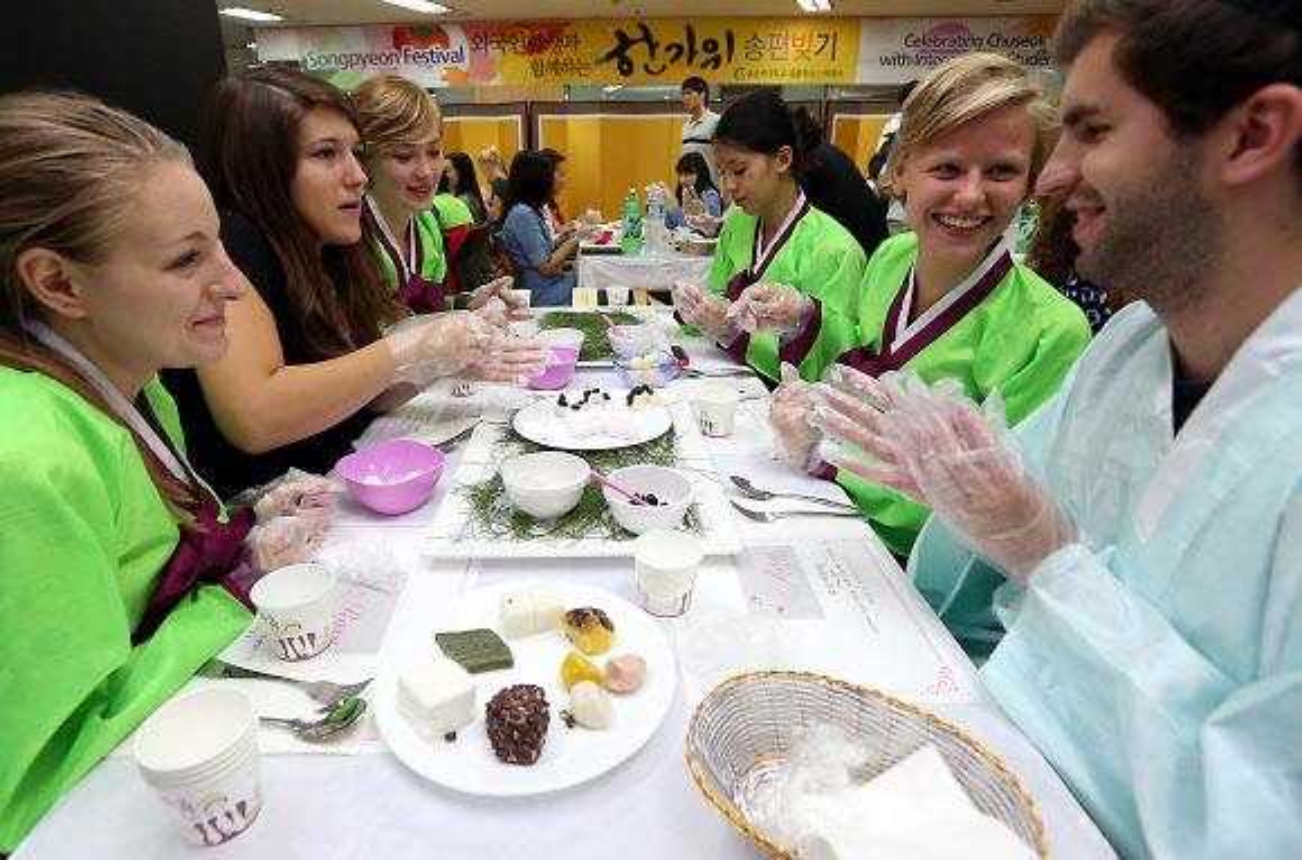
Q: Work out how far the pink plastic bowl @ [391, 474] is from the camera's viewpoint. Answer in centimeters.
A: 99.3cm
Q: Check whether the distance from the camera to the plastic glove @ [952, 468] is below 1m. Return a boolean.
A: True
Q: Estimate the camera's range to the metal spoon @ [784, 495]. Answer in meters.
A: 0.965m
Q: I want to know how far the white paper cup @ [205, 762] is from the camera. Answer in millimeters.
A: 528mm
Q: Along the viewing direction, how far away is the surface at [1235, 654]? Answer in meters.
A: 0.617m
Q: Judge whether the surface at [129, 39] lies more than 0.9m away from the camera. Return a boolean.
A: True
